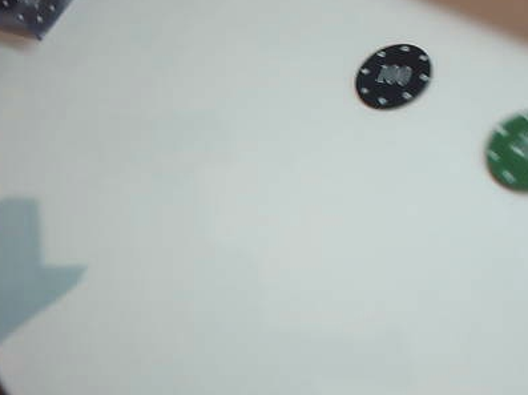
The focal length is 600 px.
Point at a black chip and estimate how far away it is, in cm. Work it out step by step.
Position in the image: (394, 76)
Edges: (358, 94), (428, 58)
Span in pixels = sqrt((428 - 358)**2 + (94 - 58)**2) = 79 px
Real span ~ 3.9 cm
Distance from the camera = focal length * real span / span in pixels = 600 * 3.9 / 79 = 29.6 cm
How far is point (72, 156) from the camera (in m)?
0.37
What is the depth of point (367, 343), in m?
0.25
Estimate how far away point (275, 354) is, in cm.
25.9
